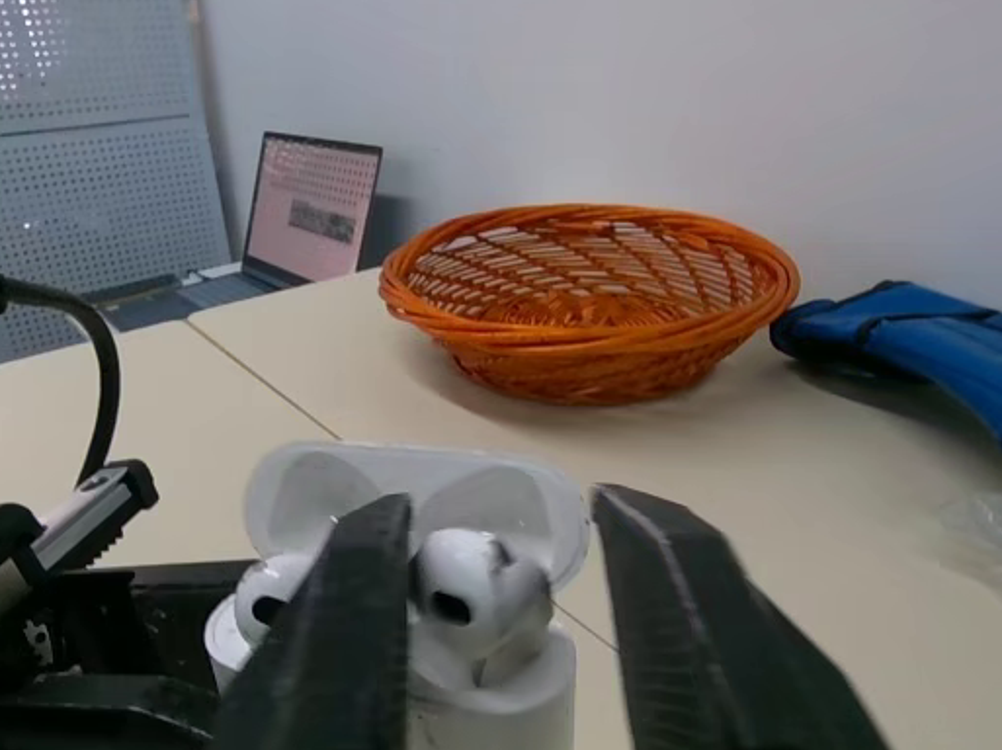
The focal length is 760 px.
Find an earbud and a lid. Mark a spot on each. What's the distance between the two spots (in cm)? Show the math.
Earbud: at (272, 583), depth: about 10.2 cm
Lid: at (307, 485), depth: about 11.7 cm
Offset across the image: about 1.3 cm
Depth offset = 11.7 - 10.2 = 1.5 cm
Straight-line distance = sqrt(offset across the image^2 + depth offset^2) = sqrt(1.3^2 + 1.5^2) = 2.0 cm
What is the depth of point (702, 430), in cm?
50.0
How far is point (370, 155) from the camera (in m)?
0.995
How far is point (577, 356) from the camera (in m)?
0.470
